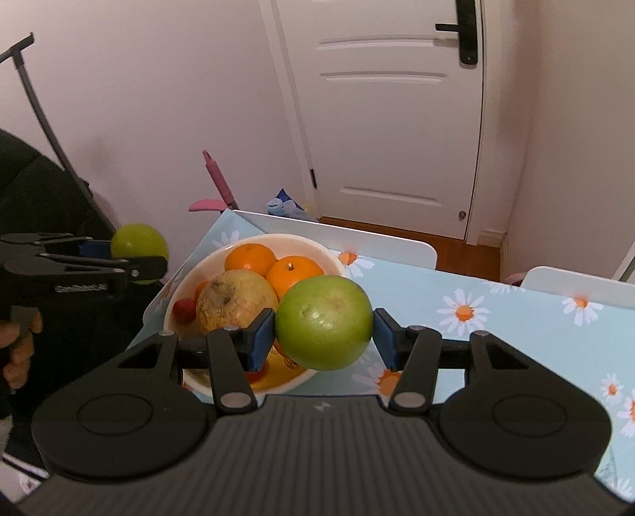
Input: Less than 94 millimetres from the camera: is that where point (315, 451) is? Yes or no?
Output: yes
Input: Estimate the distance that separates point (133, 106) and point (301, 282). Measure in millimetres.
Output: 773 millimetres
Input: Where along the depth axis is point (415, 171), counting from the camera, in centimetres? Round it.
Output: 118 centimetres
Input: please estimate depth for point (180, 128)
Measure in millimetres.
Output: 767 millimetres
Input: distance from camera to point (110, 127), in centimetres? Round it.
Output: 55 centimetres
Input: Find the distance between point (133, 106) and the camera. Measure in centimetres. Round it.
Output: 60 centimetres
